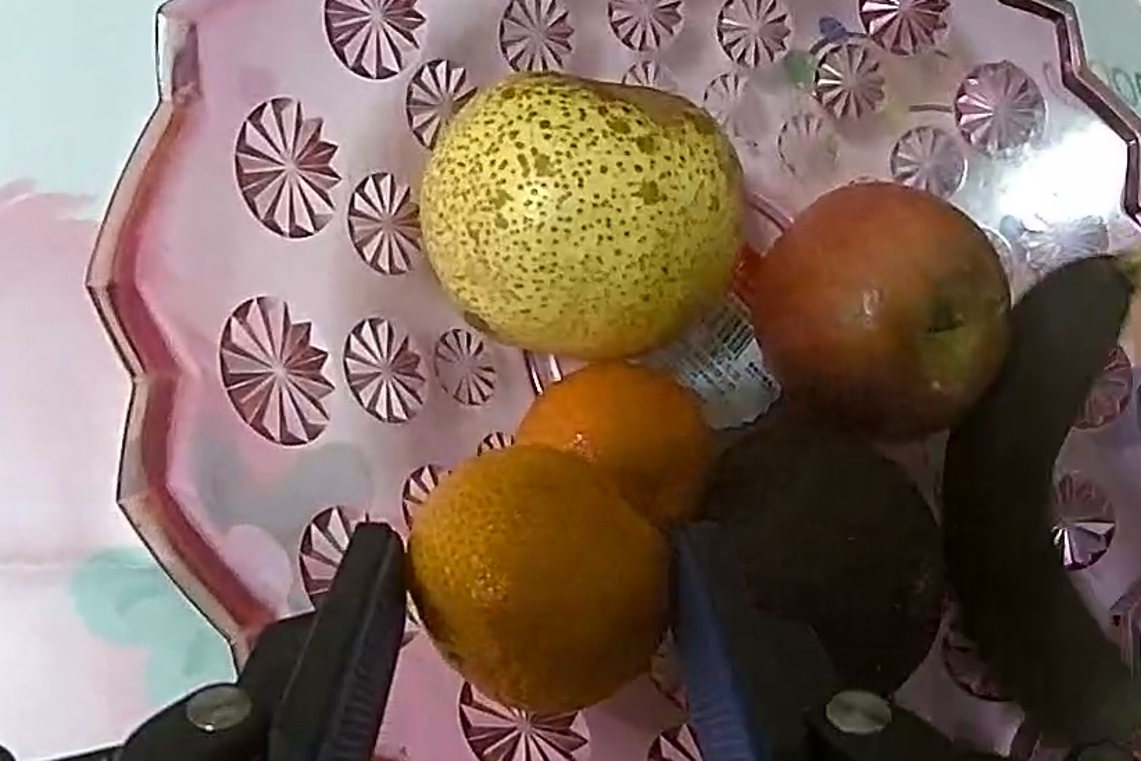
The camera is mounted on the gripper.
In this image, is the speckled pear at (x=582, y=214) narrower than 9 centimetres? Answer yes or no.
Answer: Yes
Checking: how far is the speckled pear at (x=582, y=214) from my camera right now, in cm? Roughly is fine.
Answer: 16 centimetres
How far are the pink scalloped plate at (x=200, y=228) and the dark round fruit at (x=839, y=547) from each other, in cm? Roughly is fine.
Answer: 13 centimetres
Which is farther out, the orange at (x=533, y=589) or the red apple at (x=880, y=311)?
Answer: The red apple
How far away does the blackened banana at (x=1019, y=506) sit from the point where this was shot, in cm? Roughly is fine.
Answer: 18 centimetres
